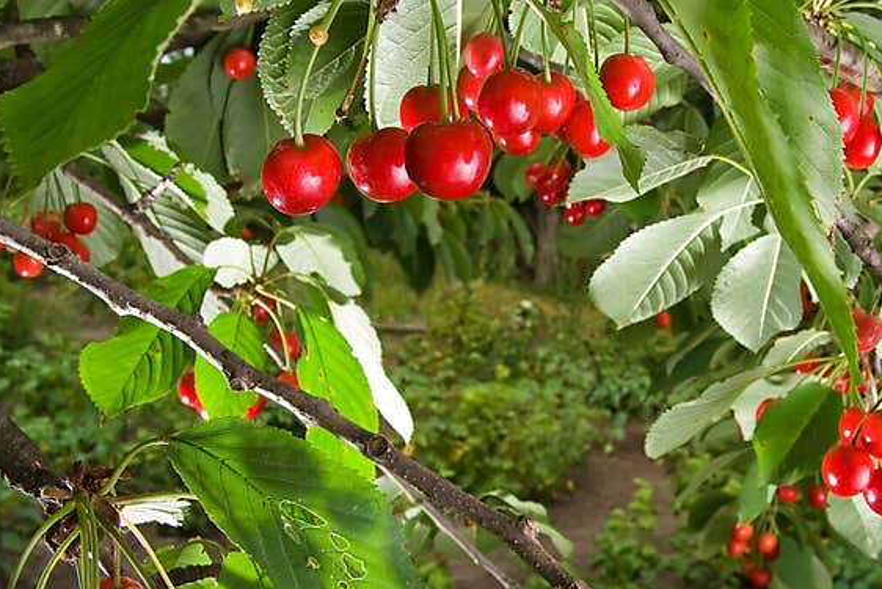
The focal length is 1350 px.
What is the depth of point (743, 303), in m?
0.511
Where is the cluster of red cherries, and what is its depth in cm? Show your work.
Location: (455, 134)
Opposite edges: (264, 187), (650, 74)
Size in pixels = √((650 − 264)² + (187 − 74)²) = 402 px
Actual size ≈ 10.4 cm
Distance = focal length × actual size / size in pixels = 1350 × 10.4 / 402 = 34.9 cm
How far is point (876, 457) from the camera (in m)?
0.497
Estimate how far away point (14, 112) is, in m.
0.237
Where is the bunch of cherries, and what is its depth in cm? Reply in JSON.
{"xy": [51, 231], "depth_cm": 65.6}
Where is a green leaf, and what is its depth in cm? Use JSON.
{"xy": [314, 539], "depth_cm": 30.5}
